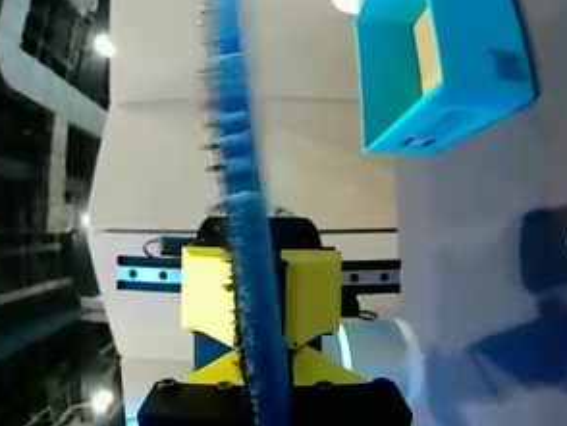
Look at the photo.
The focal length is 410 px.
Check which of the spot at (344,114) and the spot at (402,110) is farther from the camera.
spot at (344,114)
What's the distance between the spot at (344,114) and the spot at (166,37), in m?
0.96
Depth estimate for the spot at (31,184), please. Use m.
4.31
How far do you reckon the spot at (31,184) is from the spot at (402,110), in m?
4.85
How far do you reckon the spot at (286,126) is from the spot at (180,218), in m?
0.66
